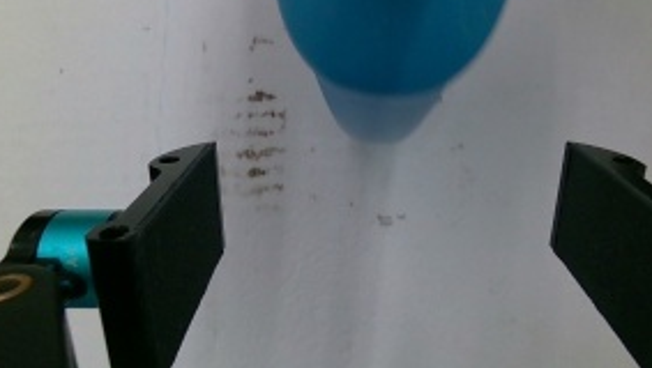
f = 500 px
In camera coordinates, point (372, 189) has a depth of 28.9 cm.
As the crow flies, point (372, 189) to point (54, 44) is 21.9 cm.
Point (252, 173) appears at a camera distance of 29.8 cm.
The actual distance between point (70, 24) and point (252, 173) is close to 15.1 cm.
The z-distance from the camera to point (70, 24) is 31.5 cm.
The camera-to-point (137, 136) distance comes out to 30.8 cm.
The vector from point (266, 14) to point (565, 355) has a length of 26.1 cm.
